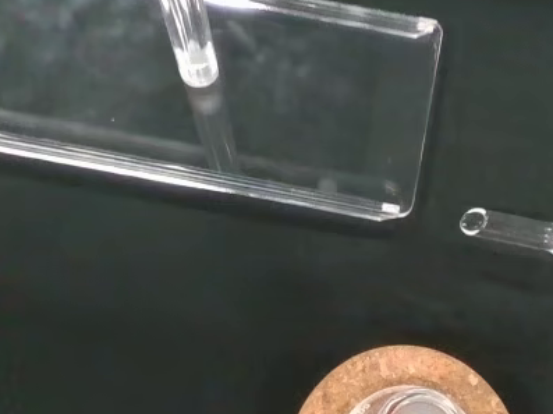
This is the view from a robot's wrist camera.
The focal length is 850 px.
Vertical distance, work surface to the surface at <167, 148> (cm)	0
